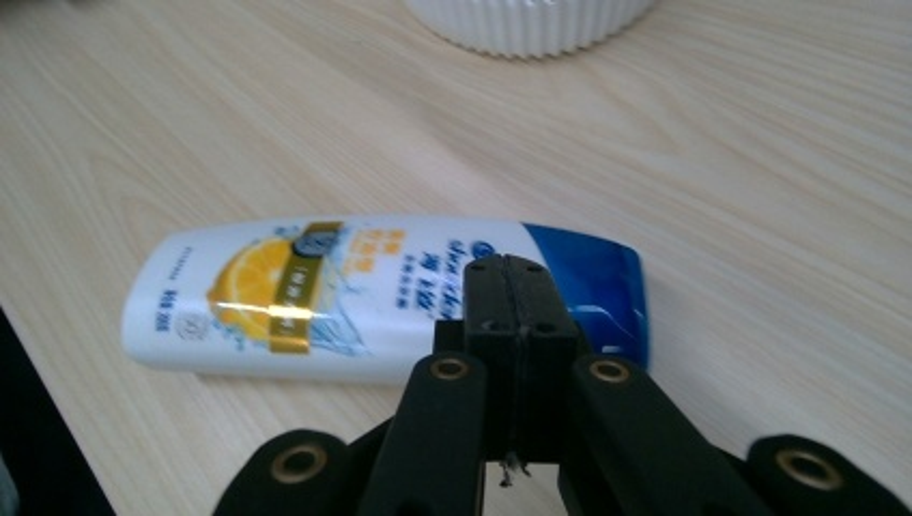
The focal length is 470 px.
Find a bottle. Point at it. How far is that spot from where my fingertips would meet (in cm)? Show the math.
Where the fingertips would meet: at (492, 285), depth: about 11.2 cm
Bottle: at (308, 295), depth: about 14.0 cm
Ahead = object depth - fingertip depth = 14.0 - 11.2 = 2.8 cm
Right of the fingertips: about -5.3 cm
Down from the fingertips: about 0.5 cm
Total distance = sqrt(ahead^2 + right^2 + down^2) = sqrt(2.8^2 + (-5.3)^2 + 0.5^2) = 6.0 cm
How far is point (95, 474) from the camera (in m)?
0.167
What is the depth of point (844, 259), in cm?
15.8
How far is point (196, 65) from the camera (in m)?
0.261
